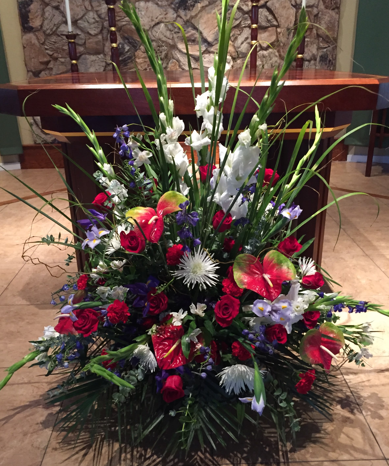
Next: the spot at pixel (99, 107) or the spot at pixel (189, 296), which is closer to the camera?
spot at pixel (189, 296)
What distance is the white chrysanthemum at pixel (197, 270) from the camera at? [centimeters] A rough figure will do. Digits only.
132
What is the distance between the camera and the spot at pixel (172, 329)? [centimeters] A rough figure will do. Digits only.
134
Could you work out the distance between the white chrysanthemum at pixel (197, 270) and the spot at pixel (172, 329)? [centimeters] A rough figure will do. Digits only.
13
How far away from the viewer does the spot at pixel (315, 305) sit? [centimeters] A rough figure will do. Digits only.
142
